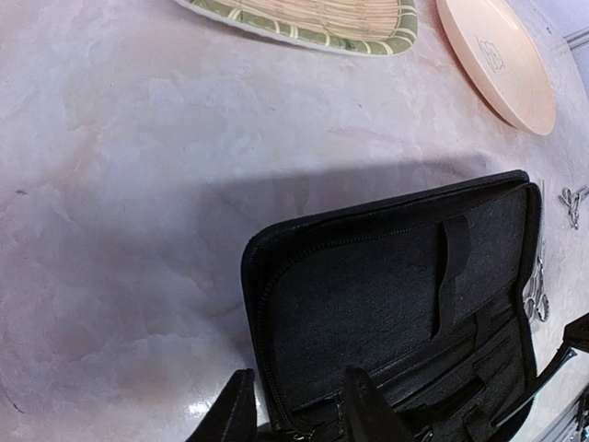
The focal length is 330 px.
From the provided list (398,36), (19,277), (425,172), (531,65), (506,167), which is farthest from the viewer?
(531,65)

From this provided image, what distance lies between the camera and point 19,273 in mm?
104

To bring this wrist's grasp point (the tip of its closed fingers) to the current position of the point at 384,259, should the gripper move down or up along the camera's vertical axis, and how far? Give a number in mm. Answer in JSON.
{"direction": "up", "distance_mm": 34}

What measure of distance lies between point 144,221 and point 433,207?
0.132 meters

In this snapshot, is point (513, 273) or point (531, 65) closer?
point (513, 273)

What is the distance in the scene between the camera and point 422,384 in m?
0.170

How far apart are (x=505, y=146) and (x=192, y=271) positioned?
0.921 ft

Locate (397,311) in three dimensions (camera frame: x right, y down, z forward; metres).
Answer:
(0.050, 0.044, 0.150)

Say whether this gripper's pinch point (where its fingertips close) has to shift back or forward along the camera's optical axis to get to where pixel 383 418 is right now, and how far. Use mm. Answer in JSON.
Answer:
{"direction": "back", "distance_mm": 31}

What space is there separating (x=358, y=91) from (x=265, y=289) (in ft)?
0.447

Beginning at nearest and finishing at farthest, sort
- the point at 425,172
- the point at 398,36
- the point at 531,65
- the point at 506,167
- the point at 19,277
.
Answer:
the point at 19,277
the point at 398,36
the point at 425,172
the point at 506,167
the point at 531,65

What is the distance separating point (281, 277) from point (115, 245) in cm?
7.3

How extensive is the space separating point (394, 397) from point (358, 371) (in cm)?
10.3

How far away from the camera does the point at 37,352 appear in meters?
0.102

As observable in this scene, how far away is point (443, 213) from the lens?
0.484 feet

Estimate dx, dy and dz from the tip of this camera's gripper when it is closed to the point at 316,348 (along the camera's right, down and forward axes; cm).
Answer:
(0.8, 0.4, 3.8)

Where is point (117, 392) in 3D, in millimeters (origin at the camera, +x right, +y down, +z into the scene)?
(-78, 75, 114)

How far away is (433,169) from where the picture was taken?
203mm

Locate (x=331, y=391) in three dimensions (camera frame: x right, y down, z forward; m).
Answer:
(0.018, 0.083, 0.143)

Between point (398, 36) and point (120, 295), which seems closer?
point (120, 295)

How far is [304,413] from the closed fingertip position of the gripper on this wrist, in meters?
0.057

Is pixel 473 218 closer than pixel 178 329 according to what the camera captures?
No

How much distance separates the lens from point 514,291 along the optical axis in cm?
21.7

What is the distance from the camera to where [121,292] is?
0.402 feet

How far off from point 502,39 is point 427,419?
38.9cm

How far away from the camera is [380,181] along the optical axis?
7.21 inches

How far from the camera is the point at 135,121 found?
133mm
